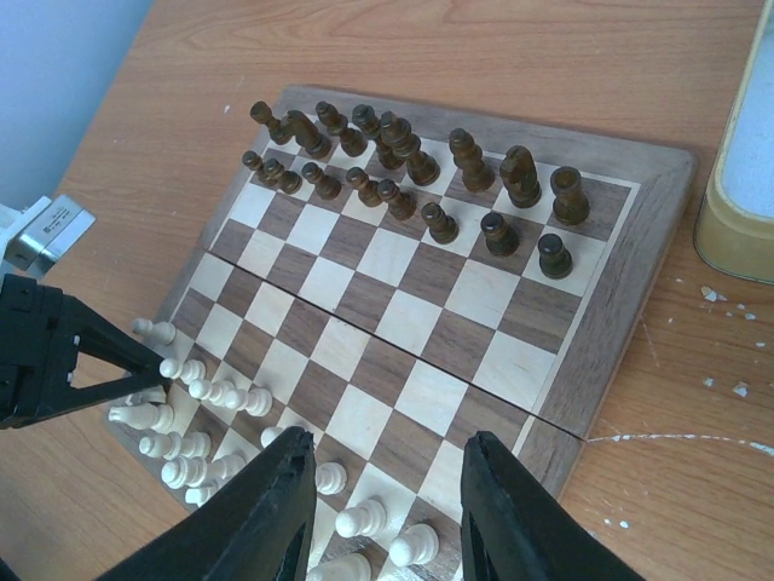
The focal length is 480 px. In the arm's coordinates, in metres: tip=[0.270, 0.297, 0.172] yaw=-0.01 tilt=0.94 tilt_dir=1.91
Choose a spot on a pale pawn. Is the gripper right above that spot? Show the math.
Pale pawn: at (364, 519)
Spot straight below the gripper: (526, 464)
Error right in the picture ≈ -0.072 m
Error up in the picture ≈ -0.023 m
Picture right, in the arm's axes = (cos(yaw), sin(yaw)) = (cos(-0.01), sin(-0.01)) = (1.000, -0.010)
Picture up, in the arm's axes = (-sin(yaw), cos(yaw)) = (0.010, 1.000)
Move = error right × picture right + error up × picture up = -0.072 × (1.000, -0.010) + (-0.023) × (0.010, 1.000) = (-0.072, -0.022) m
Goal = tip + move = (0.270, 0.297) + (-0.072, -0.022) = (0.198, 0.275) m
Distance to move = √((-0.072)² + (-0.022)²) = 0.075 m
Lined up (within 0.02 m)? 0.075 ≥ 0.02, so no
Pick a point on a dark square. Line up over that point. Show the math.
Dark square: at (541, 311)
Spot straight below the gripper: (526, 464)
Error right in the picture ≈ 0.014 m
Error up in the picture ≈ 0.069 m
Picture right, in the arm's axes = (cos(yaw), sin(yaw)) = (cos(-0.01), sin(-0.01)) = (1.000, -0.010)
Picture up, in the arm's axes = (-sin(yaw), cos(yaw)) = (0.010, 1.000)
Move = error right × picture right + error up × picture up = 0.014 × (1.000, -0.010) + 0.069 × (0.010, 1.000) = (0.015, 0.069) m
Goal = tip + move = (0.270, 0.297) + (0.015, 0.069) = (0.285, 0.366) m
Distance to move = √(0.015² + 0.069²) = 0.071 m
Lined up before moving (within 0.02 m)? 0.071 ≥ 0.02, so no
